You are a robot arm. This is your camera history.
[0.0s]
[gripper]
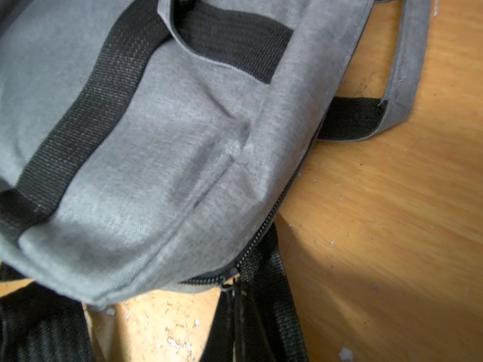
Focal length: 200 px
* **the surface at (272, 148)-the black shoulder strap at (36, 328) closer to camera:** surface at (272, 148)
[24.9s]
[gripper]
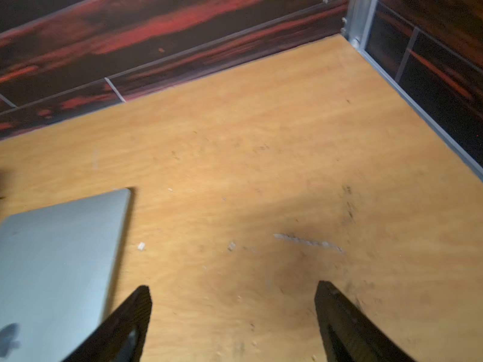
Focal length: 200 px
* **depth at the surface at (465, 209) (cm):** 20.9
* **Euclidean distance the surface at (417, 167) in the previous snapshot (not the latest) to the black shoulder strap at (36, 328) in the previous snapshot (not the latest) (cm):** 24.4
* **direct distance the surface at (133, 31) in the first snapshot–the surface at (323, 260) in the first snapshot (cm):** 16.3
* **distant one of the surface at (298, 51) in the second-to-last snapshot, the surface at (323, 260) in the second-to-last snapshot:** surface at (323, 260) in the second-to-last snapshot
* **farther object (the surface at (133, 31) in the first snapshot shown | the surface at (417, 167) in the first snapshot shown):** surface at (417, 167) in the first snapshot shown
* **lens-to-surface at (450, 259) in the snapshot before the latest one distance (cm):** 11.4
